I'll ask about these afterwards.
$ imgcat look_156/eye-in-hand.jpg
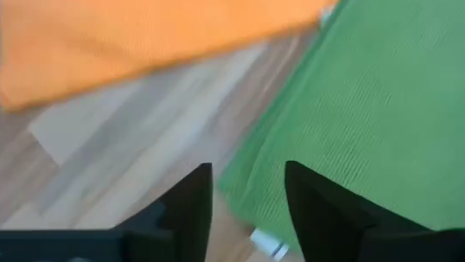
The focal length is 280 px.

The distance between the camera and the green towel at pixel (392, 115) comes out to 18 centimetres.
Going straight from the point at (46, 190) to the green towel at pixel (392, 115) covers 23 centimetres.
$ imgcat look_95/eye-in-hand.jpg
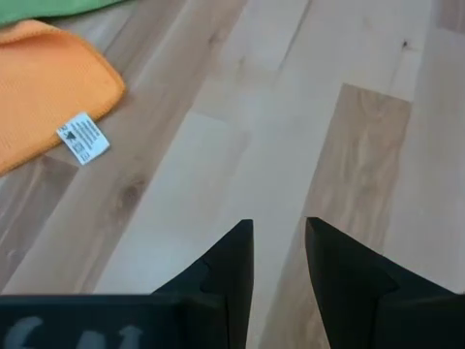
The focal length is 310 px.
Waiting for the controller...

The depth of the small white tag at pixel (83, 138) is 19 centimetres.
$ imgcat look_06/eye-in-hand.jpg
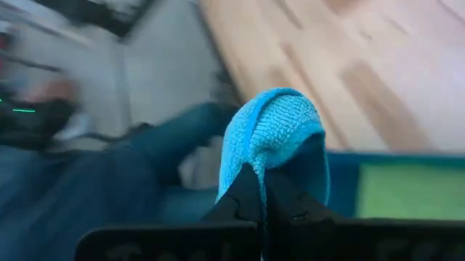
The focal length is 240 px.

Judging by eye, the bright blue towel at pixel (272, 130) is 10 centimetres from the camera.
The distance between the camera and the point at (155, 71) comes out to 159 centimetres.
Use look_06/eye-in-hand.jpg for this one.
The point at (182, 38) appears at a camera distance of 152 centimetres.
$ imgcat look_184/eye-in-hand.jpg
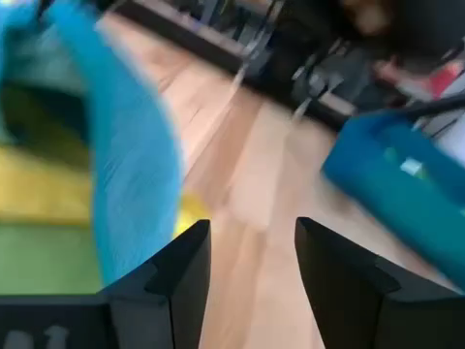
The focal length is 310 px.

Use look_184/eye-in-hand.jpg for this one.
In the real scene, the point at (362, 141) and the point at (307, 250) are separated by 28 centimetres, point to point.
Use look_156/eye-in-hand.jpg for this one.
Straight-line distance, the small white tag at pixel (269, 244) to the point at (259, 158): 5 centimetres.
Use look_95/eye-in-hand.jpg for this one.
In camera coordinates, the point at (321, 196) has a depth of 18 centimetres.
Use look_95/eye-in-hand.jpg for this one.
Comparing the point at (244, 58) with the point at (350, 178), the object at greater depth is the point at (244, 58).
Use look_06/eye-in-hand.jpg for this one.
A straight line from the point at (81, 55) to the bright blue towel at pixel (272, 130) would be 256 centimetres long.
